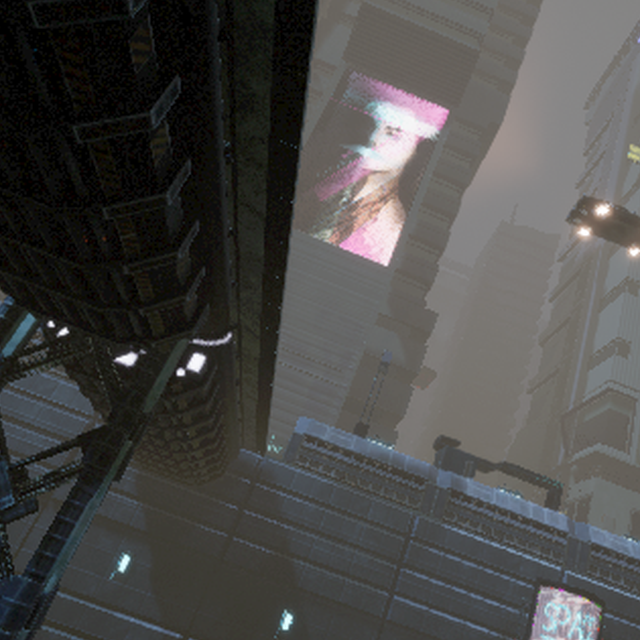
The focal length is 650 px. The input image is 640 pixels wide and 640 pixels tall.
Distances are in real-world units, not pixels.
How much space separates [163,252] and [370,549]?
18.3 meters

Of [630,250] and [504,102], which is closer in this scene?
[630,250]

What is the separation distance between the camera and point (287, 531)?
24.0 meters

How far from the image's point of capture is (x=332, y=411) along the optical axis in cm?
3713

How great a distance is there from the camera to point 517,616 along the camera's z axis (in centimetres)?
2339

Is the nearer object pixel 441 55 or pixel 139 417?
pixel 139 417

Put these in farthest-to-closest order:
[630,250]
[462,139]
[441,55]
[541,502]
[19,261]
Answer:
[541,502] → [462,139] → [441,55] → [630,250] → [19,261]

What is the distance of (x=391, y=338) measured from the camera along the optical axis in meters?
42.3

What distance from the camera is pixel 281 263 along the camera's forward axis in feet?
35.9

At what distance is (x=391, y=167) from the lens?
6320cm

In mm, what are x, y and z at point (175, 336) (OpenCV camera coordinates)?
(-2202, 209, 10898)

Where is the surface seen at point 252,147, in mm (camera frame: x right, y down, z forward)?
(-813, -2231, 8398)

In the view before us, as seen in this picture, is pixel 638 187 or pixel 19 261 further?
pixel 638 187

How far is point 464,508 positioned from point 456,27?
117 feet

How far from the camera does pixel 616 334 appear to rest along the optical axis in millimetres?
50244

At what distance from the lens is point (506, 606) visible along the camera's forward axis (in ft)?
77.8

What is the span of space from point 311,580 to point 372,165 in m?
46.7

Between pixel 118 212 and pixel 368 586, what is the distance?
776 inches

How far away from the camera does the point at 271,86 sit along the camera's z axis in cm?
719

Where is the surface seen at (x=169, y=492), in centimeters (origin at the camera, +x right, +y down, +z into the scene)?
(-496, 585, 2418)

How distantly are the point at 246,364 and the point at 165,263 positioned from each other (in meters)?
8.10

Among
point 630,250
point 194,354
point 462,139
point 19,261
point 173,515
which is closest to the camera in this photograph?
point 19,261

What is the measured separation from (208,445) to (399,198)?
1975 inches
